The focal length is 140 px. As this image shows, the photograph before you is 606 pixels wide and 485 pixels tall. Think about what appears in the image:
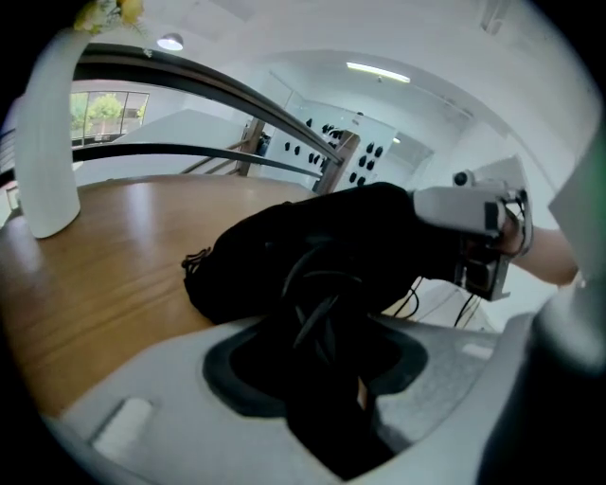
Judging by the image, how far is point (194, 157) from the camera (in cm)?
127.6

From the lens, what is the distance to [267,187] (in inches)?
18.76

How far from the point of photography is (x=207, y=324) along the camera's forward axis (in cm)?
11.2

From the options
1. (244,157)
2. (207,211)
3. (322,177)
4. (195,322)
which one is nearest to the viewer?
(195,322)

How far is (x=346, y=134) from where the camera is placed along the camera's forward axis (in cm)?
114.2

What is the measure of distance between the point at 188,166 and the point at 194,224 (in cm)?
185.5

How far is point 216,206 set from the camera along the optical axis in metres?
0.246

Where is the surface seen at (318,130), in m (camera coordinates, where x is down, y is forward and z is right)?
(-2.731, 2.985, 0.242)

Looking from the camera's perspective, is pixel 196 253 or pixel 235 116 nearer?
pixel 196 253

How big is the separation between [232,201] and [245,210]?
4.5 centimetres

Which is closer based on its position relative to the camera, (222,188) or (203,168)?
(222,188)

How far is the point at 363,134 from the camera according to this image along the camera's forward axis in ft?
8.685

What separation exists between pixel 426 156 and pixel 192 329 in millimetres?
4257

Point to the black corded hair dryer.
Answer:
(328,283)

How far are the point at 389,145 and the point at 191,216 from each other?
3676 mm

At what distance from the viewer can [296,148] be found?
310.1cm

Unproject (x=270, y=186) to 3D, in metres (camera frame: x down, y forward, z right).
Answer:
(-0.206, 0.503, -0.143)

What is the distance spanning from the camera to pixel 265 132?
127.32 inches
